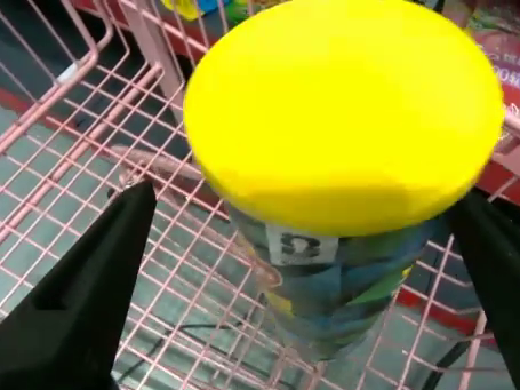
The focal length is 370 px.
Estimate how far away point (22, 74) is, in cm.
89.4
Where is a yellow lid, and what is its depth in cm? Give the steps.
Location: (344, 104)
Opposite edges: (184, 118), (502, 118)
Span in the image = 502 - 184 = 318 px
Real span: about 6.7 cm
Distance from the camera = focal length * real span / span in the image = 370 * 6.7 / 318 = 7.8 cm
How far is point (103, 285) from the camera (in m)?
0.088
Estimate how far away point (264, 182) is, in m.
0.072
